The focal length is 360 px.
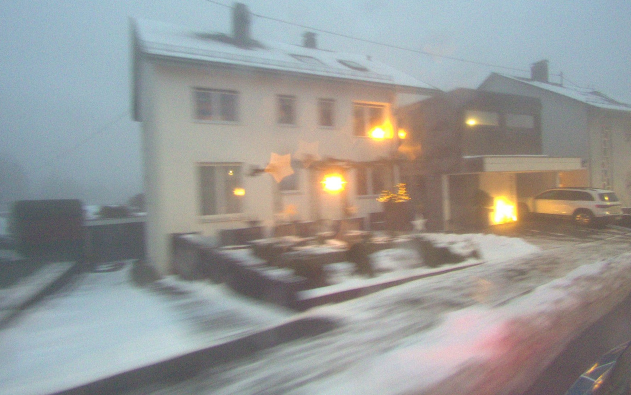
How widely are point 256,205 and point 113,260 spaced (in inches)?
532

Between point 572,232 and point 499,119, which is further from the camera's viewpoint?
point 499,119

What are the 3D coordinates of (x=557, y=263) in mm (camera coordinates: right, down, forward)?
(5322, 1382, 8159)

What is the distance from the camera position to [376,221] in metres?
17.1

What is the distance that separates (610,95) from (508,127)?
601 inches

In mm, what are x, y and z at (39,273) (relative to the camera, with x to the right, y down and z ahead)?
(-7363, 1951, 9384)

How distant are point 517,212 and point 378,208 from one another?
6659 mm

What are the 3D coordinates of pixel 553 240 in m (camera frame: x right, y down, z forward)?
(7.92, 1.37, 12.36)

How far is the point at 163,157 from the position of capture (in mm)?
12954

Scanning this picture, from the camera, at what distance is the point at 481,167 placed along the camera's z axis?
1396cm

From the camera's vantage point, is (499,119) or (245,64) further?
(499,119)

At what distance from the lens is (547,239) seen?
12.4 m

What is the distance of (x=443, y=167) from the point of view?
15544 millimetres

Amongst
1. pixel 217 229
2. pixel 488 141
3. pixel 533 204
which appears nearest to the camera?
pixel 217 229

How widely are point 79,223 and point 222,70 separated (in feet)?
79.5

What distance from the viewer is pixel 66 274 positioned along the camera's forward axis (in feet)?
39.3

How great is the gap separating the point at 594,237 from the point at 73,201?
25.5 metres

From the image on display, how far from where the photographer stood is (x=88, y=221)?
69.6 feet

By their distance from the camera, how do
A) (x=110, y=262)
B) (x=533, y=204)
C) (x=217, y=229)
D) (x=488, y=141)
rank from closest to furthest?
(x=217, y=229), (x=488, y=141), (x=533, y=204), (x=110, y=262)

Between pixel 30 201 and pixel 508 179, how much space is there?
25287 millimetres

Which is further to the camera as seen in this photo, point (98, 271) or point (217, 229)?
point (98, 271)

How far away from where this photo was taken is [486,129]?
15173 millimetres

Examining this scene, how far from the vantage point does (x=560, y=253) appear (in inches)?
380
